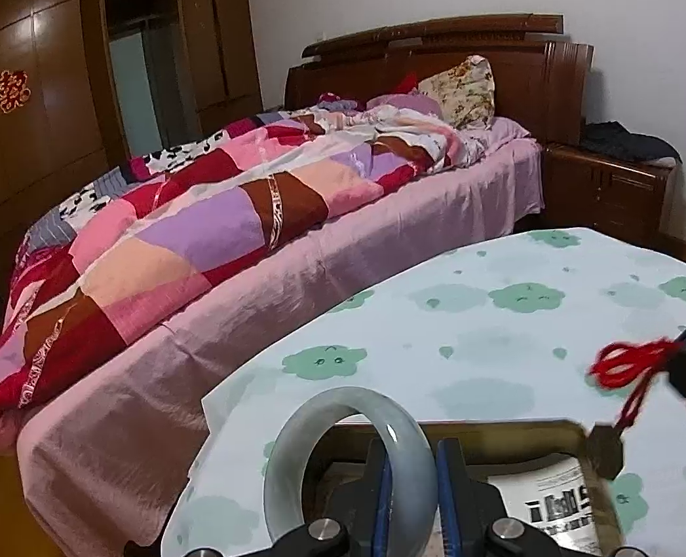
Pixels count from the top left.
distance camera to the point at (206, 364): 0.722 m
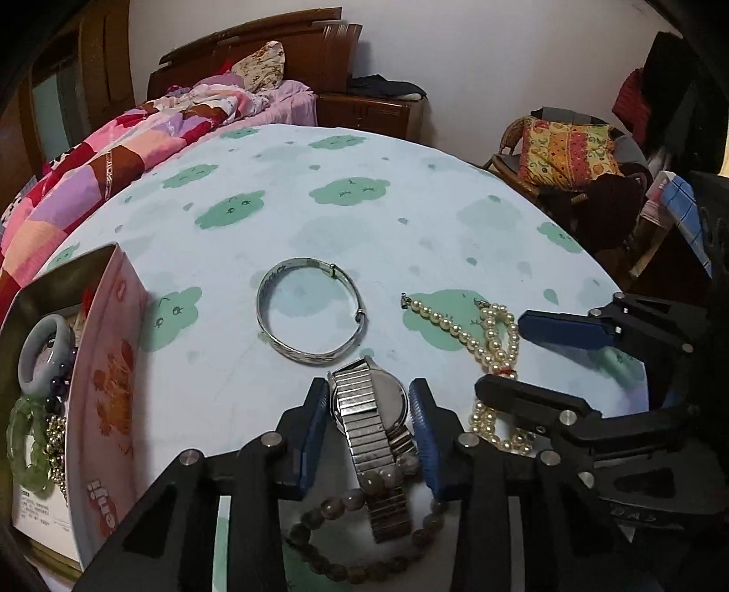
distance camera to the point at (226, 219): 0.203 m
